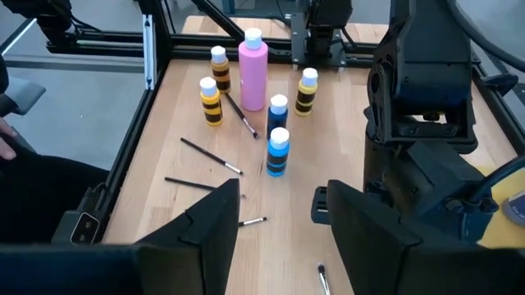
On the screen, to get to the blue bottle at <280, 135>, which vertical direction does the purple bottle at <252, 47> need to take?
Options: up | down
down
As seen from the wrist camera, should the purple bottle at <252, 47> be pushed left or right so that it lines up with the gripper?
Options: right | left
right
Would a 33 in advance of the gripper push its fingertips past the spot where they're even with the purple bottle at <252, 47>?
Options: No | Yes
Yes
